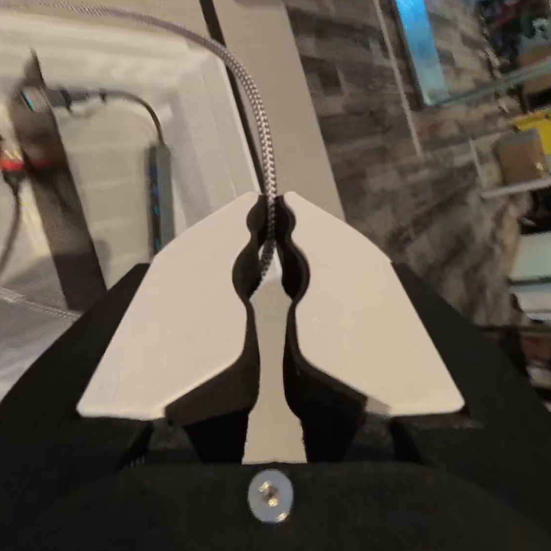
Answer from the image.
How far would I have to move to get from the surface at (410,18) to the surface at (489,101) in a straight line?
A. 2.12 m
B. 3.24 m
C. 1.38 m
A
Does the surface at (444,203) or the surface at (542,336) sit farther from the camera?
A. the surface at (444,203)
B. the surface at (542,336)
A
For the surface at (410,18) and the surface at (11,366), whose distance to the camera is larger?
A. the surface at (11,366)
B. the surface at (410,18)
B
